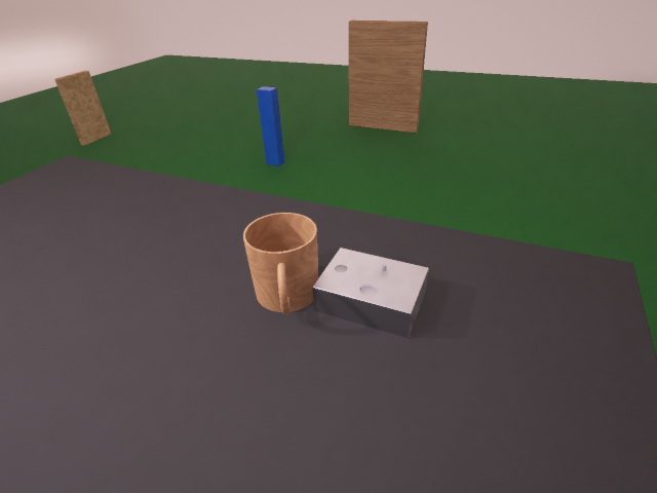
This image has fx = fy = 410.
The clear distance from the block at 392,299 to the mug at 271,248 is 0.008 metres.
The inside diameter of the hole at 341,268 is 0.018 metres.
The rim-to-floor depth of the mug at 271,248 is 0.099 metres.
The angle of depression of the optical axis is 36°.
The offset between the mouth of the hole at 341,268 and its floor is 0.004 metres.
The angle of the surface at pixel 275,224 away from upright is 1°.
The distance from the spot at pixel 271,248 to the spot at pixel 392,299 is 0.202 metres.
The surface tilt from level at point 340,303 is 90°.
